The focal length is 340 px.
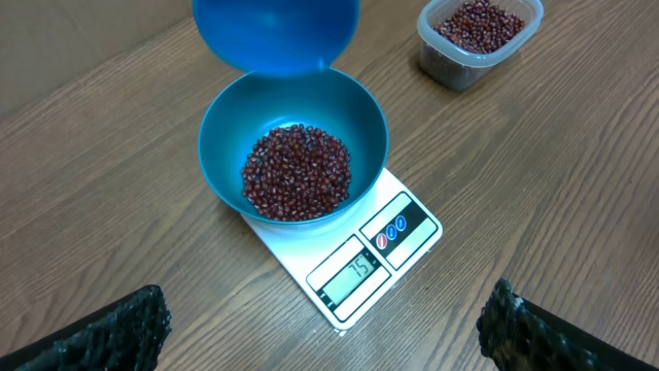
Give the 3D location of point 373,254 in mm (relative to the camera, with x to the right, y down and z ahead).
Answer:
(42, 68, 336)

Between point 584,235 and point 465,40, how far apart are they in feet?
0.914

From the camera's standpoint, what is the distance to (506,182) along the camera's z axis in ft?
1.294

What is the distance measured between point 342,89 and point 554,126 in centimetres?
29.5

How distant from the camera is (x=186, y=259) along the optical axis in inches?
13.69

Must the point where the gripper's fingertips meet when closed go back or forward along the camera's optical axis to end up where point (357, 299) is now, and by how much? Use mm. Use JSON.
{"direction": "forward", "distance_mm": 224}

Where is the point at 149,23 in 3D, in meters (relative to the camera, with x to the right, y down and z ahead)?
(-0.260, -0.234, 0.474)

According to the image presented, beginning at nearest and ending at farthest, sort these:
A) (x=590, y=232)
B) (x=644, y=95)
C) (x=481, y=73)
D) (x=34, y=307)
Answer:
(x=34, y=307) < (x=590, y=232) < (x=481, y=73) < (x=644, y=95)

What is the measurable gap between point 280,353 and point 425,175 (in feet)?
0.811

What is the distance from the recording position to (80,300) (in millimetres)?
327

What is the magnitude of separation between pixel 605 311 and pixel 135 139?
556mm

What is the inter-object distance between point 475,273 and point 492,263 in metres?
0.024

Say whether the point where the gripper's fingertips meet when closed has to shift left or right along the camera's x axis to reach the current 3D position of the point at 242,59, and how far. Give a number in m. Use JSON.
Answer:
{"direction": "left", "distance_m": 0.051}

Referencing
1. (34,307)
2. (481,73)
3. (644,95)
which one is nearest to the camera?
(34,307)

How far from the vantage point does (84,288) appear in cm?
33.3

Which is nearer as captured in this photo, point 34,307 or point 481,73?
point 34,307

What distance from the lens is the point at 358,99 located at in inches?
13.01

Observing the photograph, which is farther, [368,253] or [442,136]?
[442,136]

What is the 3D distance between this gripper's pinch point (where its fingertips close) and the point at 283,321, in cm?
25.2

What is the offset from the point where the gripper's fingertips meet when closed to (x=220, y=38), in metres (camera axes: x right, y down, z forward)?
(-0.063, -0.119, 0.097)

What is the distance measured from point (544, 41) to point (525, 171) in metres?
0.238

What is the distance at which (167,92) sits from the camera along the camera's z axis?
1.454ft

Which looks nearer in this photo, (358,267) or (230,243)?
(358,267)

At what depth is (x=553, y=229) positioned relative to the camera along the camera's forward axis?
0.370 metres

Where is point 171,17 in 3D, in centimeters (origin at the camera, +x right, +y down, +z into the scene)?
(-23.6, -25.0, 49.0)

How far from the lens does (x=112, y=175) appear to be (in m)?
0.388

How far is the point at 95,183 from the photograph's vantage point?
1.257 ft
